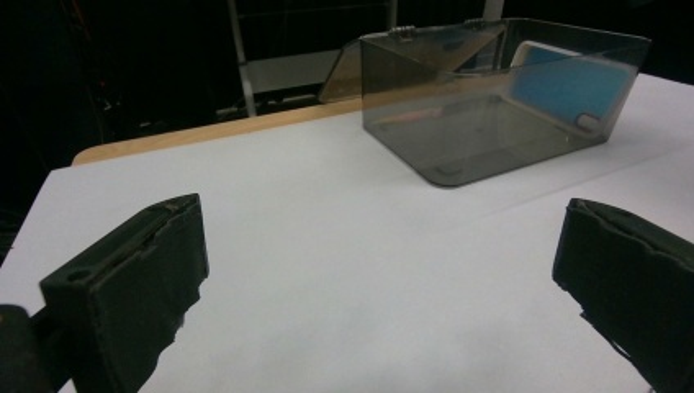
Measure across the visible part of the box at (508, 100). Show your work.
Physical span ≈ 25.7 cm
Endpoints: (363, 108), (628, 94)
Span in pixels = √((628 - 363)² + (108 - 94)²) = 265 px
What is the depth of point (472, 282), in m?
0.22
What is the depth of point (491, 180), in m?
0.32
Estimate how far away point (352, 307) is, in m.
0.21
